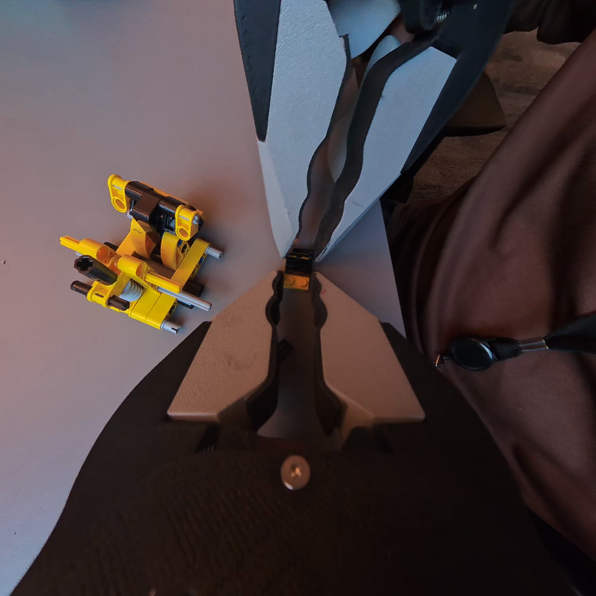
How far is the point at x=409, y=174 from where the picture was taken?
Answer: 40.5 cm
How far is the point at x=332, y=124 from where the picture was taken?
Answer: 9.8 cm
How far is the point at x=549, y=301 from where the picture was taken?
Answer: 17.9 cm
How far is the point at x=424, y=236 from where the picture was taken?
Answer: 28.0 cm
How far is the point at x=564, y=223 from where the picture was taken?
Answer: 17.1 cm
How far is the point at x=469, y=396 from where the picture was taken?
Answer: 22.6 cm
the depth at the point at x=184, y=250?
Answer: 13.9 cm
